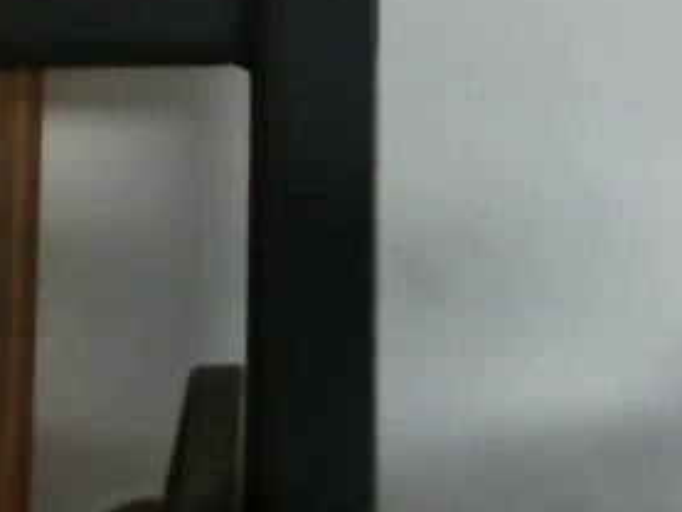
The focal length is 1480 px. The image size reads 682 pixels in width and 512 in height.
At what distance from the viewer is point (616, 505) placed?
21.0 centimetres

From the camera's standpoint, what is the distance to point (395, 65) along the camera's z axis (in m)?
0.215

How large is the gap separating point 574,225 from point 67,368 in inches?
2.94

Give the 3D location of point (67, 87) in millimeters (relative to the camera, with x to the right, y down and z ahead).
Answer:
(-39, -24, 212)

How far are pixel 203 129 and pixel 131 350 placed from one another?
3.3cm

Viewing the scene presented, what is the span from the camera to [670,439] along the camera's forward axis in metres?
0.210

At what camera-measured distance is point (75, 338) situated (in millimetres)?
210

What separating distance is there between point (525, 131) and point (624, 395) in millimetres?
40

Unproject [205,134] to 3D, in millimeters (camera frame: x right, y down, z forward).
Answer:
(-19, -17, 212)

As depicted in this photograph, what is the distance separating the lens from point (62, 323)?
210 mm

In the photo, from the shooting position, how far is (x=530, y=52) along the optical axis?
215 mm

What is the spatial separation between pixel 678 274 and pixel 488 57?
1.62 inches

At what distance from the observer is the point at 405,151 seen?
214 millimetres

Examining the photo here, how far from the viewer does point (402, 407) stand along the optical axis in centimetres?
21.1
